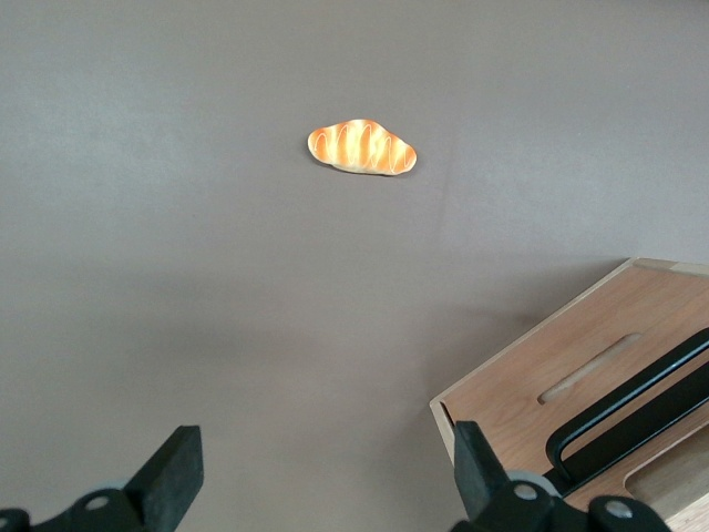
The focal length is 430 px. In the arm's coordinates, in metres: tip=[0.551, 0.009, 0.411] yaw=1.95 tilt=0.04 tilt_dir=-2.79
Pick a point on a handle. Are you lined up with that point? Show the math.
Handle: pixel (632, 419)
Going straight down, the gripper lands at: (346, 275)
Error right in the picture ~ 0.218 m
Error up in the picture ~ -0.079 m
Picture right, in the arm's axes = (cos(yaw), sin(yaw)) = (cos(1.95), sin(1.95)) = (-0.370, 0.929)
Picture up, in the arm's axes = (-sin(yaw), cos(yaw)) = (-0.929, -0.370)
Move = error right * picture right + error up * picture up = 0.218 * (-0.370, 0.929) + (-0.079) * (-0.929, -0.370) = (-0.007, 0.232) m
Goal = tip + move = (0.551, 0.009) + (-0.007, 0.232) = (0.544, 0.241) m
Length of the move = sqrt((-0.007)**2 + 0.232**2) = 0.232 m
Lined up (within 0.02 m)? 0.232 >= 0.02, so no
